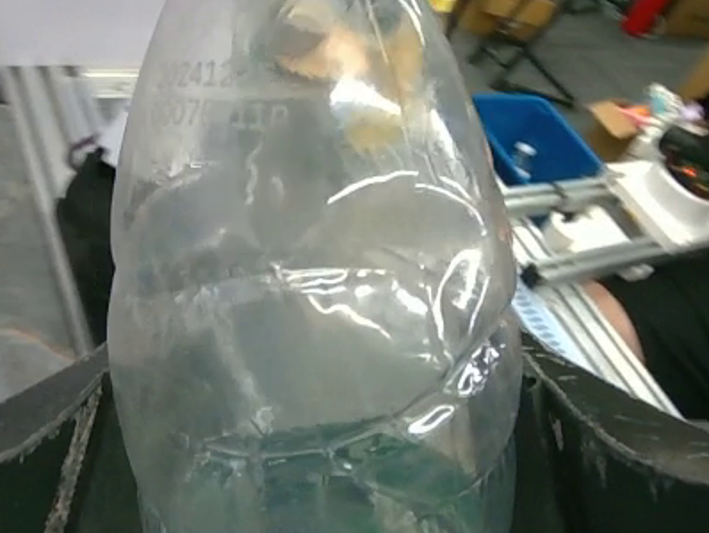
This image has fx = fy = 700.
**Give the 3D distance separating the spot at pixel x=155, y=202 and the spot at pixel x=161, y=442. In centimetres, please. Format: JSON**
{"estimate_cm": 2.9}

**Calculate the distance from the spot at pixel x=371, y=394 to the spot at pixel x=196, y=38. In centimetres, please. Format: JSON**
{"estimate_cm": 4.5}

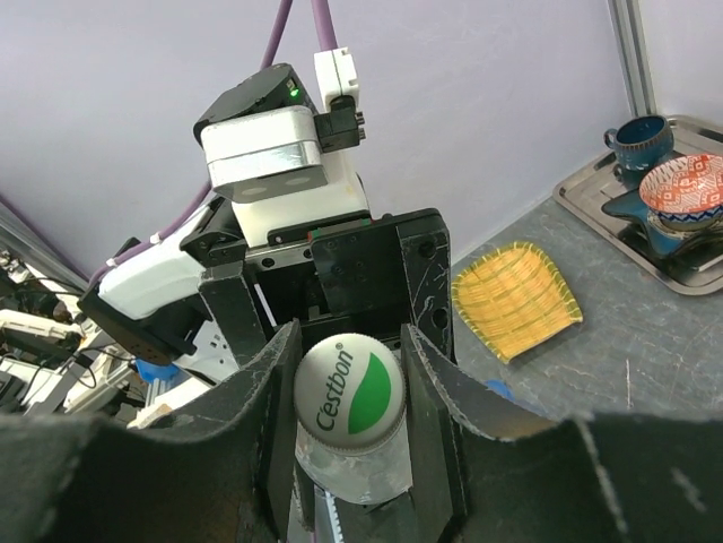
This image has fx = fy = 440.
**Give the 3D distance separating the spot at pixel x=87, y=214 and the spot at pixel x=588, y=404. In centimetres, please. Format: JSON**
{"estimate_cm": 78.8}

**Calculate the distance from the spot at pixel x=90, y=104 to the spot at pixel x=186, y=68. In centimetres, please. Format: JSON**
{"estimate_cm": 14.7}

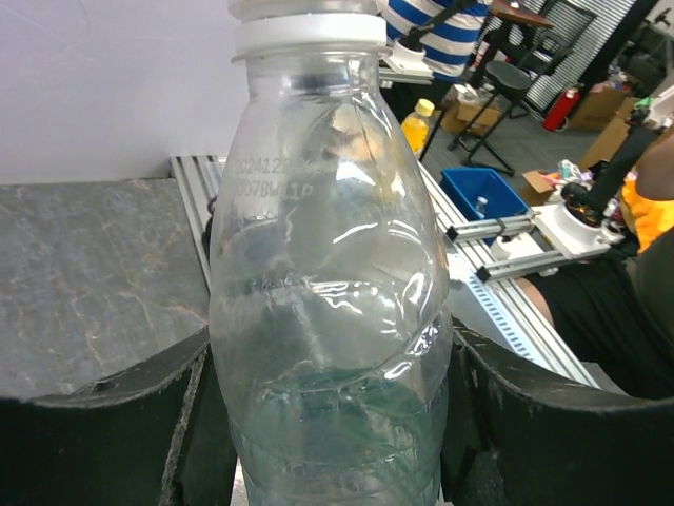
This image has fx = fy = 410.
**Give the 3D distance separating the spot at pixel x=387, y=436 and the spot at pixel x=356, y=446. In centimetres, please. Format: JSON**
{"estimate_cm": 0.7}

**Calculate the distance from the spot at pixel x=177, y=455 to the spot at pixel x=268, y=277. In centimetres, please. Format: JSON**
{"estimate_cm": 3.4}

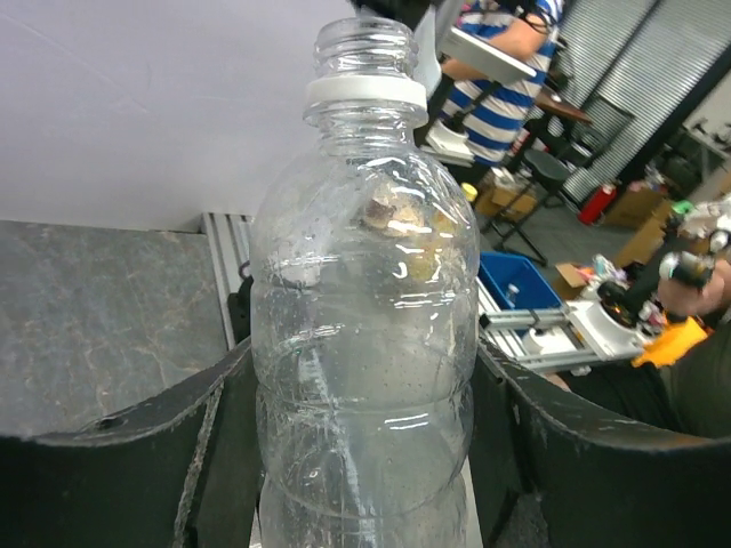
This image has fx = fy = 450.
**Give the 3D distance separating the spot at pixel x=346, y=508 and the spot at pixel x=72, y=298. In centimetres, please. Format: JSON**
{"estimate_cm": 64.1}

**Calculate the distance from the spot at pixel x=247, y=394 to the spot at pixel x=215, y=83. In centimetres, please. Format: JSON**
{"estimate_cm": 68.6}

